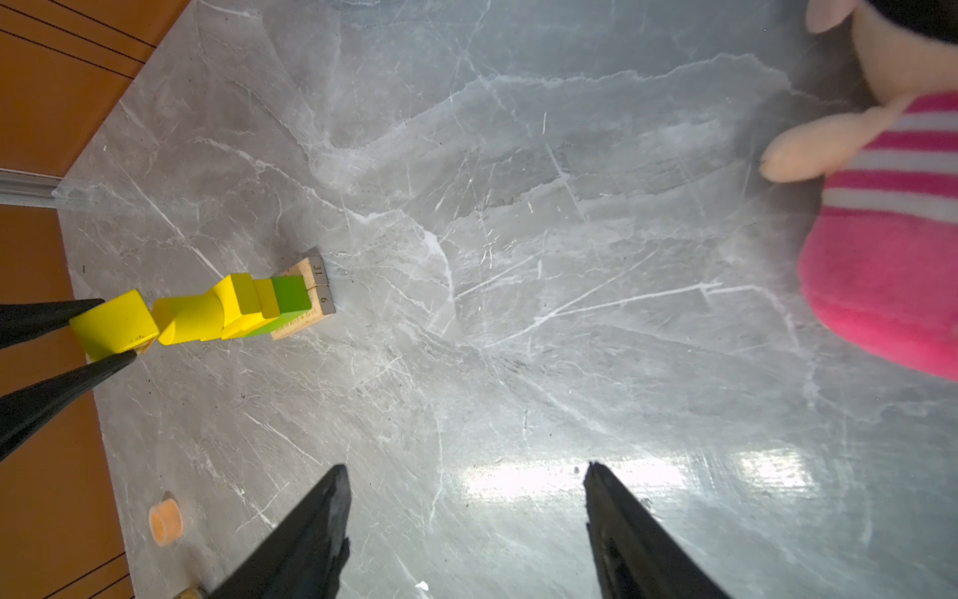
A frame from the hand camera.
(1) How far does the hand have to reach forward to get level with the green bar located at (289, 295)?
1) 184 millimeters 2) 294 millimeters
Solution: 1
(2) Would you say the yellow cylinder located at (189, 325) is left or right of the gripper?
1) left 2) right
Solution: 1
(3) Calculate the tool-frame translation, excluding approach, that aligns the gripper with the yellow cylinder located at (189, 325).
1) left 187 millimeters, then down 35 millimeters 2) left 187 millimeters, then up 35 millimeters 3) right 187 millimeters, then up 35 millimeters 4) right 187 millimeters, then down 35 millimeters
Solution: 1
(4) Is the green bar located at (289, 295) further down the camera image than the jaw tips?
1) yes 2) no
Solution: 2
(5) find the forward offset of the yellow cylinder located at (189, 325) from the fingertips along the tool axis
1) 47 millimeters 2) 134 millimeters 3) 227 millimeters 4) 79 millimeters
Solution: 2
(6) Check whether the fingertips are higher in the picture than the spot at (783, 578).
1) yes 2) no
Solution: 1
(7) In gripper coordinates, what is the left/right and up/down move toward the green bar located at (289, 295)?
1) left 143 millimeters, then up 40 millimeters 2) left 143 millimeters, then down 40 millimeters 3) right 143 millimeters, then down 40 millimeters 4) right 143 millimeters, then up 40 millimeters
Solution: 2
